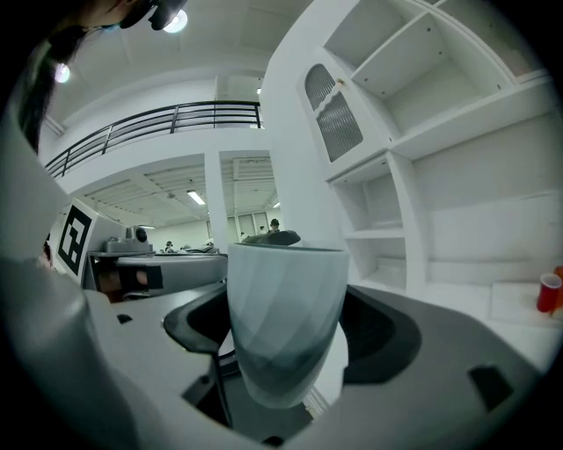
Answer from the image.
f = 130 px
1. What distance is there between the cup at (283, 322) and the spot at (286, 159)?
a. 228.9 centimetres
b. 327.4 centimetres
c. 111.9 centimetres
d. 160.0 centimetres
d
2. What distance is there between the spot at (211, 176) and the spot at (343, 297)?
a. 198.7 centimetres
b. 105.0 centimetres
a
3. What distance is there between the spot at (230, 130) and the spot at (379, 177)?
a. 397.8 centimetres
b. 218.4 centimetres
b
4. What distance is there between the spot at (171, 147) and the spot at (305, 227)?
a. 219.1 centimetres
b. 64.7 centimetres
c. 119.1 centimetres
a
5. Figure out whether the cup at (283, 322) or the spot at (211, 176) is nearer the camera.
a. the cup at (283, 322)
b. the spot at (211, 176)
a
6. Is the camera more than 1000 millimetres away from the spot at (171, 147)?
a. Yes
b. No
a
